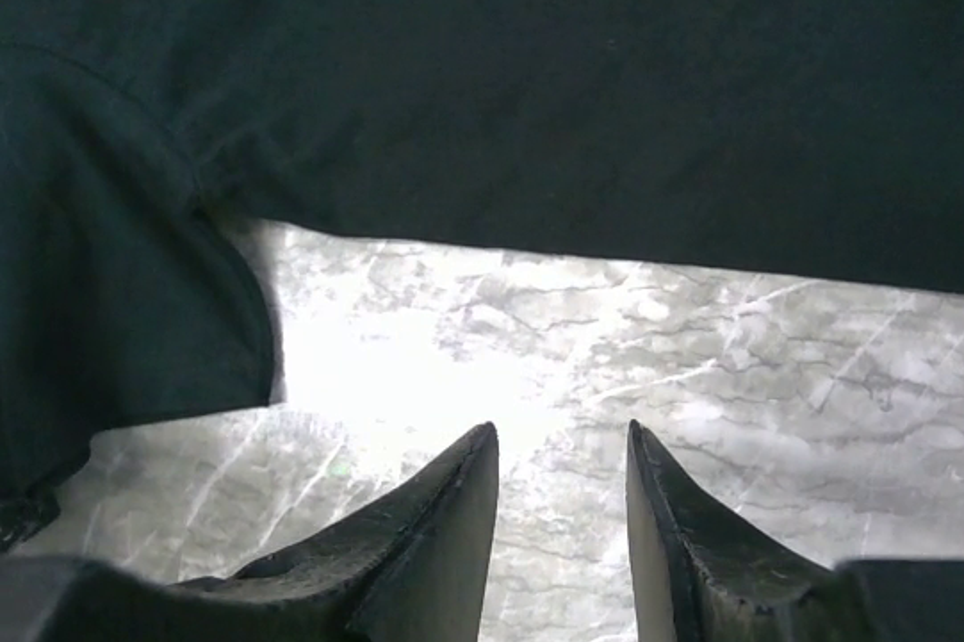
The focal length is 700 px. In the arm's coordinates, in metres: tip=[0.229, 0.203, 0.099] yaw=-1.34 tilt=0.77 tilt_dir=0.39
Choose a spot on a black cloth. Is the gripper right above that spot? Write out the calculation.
Black cloth: pixel (849, 106)
Spot straight below the gripper: (611, 380)
Error right in the image: about 0.074 m
Error up in the image: about 0.088 m
Image right, in the arm's axes = (cos(yaw), sin(yaw)) = (cos(-1.34), sin(-1.34)) = (0.229, -0.973)
Image up, in the arm's axes = (-sin(yaw), cos(yaw)) = (0.973, 0.229)
Move = error right * image right + error up * image up = 0.074 * (0.229, -0.973) + 0.088 * (0.973, 0.229) = (0.103, -0.052) m
Goal = tip + move = (0.229, 0.203) + (0.103, -0.052) = (0.332, 0.151) m
Distance to move = sqrt(0.103^2 + (-0.052)^2) = 0.115 m
Lined up (within 0.02 m)? 0.115 >= 0.02, so no
